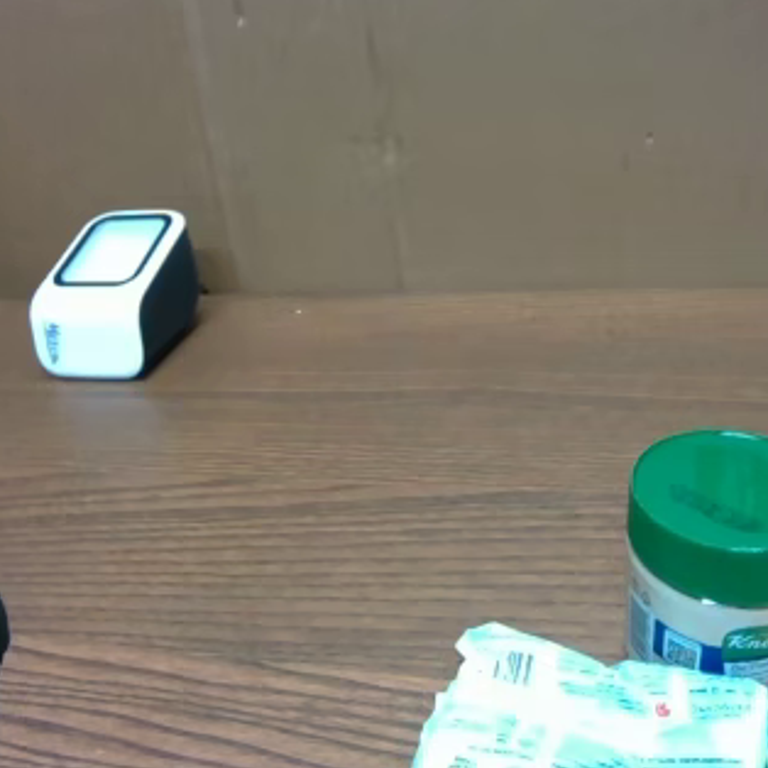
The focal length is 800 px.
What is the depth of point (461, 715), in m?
0.266
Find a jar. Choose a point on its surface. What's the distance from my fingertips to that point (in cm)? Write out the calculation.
Where the fingertips would meet: at (409, 625), depth ≈ 9.5 cm
Jar: at (730, 529), depth ≈ 24.5 cm
Forward = object depth − fingertip depth = 24.5 − 9.5 = 15.0 cm
Right of the fingertips ≈ 9.9 cm
Down from the fingertips ≈ 2.6 cm
Distance = √(forward² + right² + down²) = √(15.0² + 9.9² + 2.6²) = 18.2 cm
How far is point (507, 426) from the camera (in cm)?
46.0
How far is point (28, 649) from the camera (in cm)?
34.4
